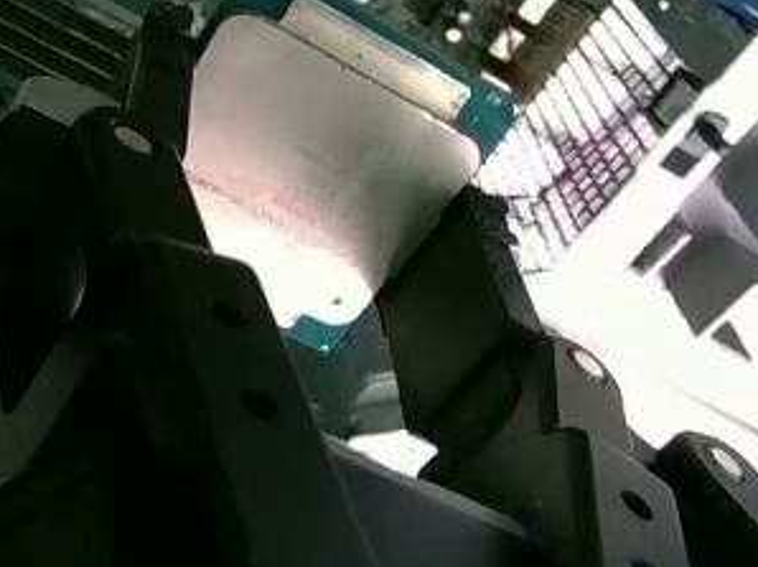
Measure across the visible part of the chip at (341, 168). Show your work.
Real size: about 4.3 cm
Edges: (200, 55), (423, 234)
Apparent size = sqrt((423 - 200)^2 + (234 - 55)^2) = 286 px
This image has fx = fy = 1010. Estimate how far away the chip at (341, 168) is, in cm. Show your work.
Depth = focal length * real size / apparent size = 1010 * 4.3 / 286 = 15.2 cm
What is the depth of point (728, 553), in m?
0.10
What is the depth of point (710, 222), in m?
0.46
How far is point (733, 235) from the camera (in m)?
0.46
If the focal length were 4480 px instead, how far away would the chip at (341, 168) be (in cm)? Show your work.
Depth = focal length * real size / apparent size = 4480 * 4.3 / 286 = 67.4 cm
